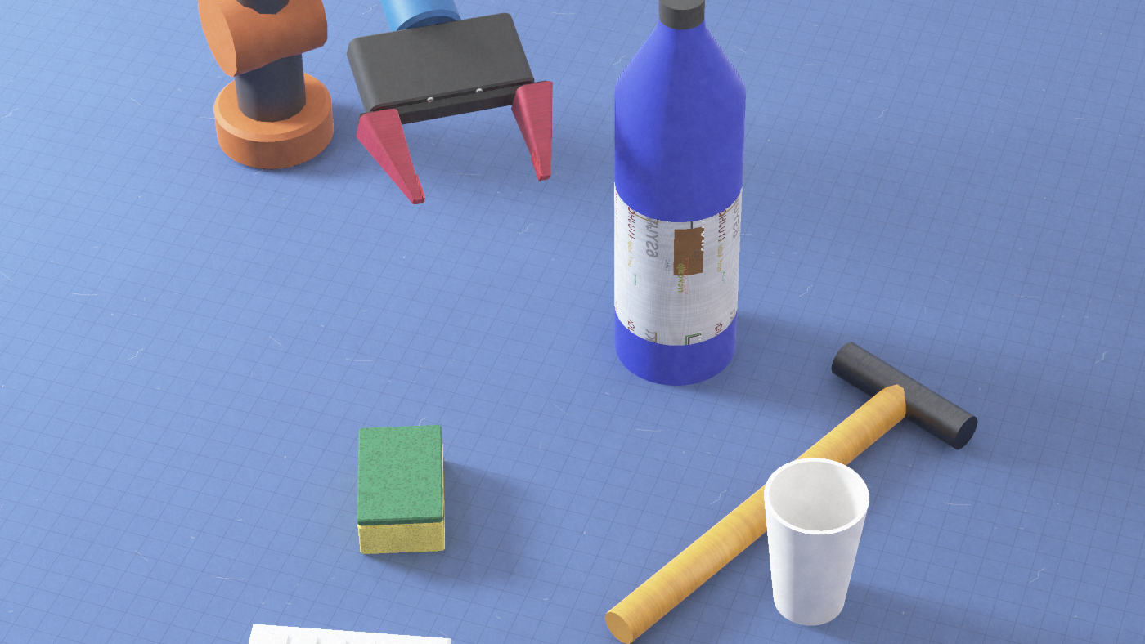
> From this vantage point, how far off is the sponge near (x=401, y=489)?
1.78 m, roughly.
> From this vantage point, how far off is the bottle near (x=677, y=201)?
1.78 m, roughly.
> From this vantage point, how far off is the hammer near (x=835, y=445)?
1.82 m, roughly.
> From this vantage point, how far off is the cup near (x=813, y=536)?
1.66 m, roughly.
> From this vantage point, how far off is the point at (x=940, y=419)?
1.84 m, roughly.
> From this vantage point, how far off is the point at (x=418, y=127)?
2.12 m, roughly.
